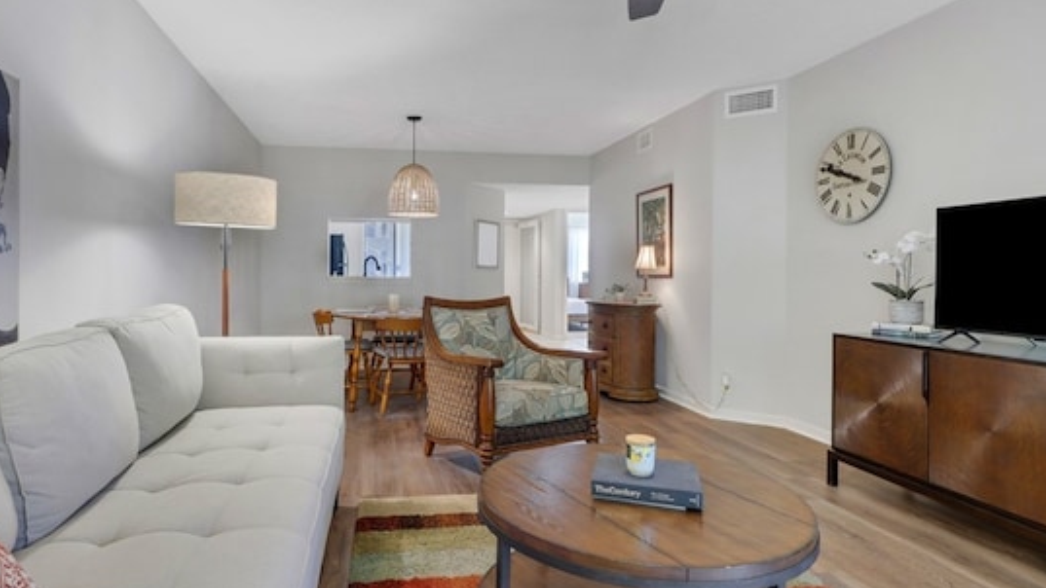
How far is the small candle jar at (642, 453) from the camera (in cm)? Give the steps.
Opposite edges: (640, 433), (640, 477)
Real size ≈ 11.9 cm
Size in the image = 477 - 433 = 44 px
Focal length ≈ 590 px
Distance from the camera = focal length × real size / size in the image = 590 × 11.9 / 44 = 159.6 cm
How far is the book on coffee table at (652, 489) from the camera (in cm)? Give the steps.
Opposite edges: (590, 477), (702, 490)
Real size ≈ 28.8 cm
Size in the image = √((702 - 590)² + (490 - 477)²) = 113 px
Distance from the camera = focal length × real size / size in the image = 590 × 28.8 / 113 = 150.4 cm
